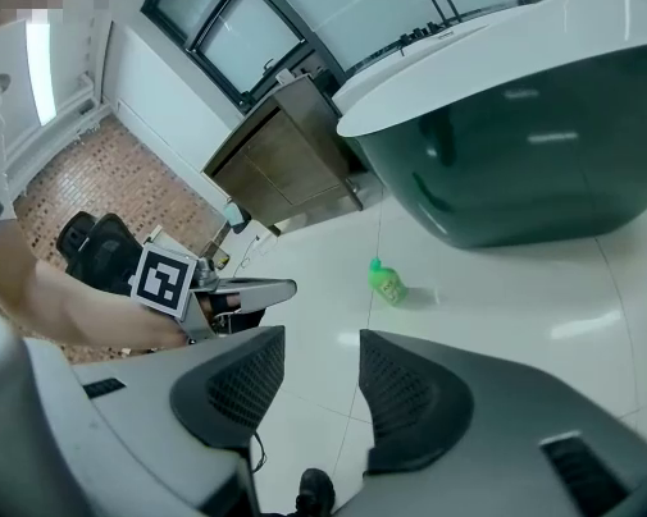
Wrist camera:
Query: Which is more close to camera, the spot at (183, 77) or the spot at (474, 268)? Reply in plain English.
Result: Comparing how far the spot at (183, 77) and the spot at (474, 268) are from the camera, the nearer is the spot at (474, 268).
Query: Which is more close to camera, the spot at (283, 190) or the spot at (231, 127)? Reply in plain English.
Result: Comparing how far the spot at (283, 190) and the spot at (231, 127) are from the camera, the nearer is the spot at (283, 190).
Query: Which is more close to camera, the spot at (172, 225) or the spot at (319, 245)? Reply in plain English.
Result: Comparing how far the spot at (172, 225) and the spot at (319, 245) are from the camera, the nearer is the spot at (319, 245).
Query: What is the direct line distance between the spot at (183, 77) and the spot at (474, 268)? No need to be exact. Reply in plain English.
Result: distance from the spot at (183, 77) to the spot at (474, 268) is roughly 229 cm
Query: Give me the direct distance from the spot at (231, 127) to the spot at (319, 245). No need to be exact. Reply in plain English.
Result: The spot at (231, 127) and the spot at (319, 245) are 134 cm apart.
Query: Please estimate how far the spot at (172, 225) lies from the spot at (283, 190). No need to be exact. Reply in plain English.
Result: The distance from the spot at (172, 225) to the spot at (283, 190) is 194 cm.
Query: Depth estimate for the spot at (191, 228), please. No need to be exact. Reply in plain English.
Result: The image puts the spot at (191, 228) at a depth of 223 cm.
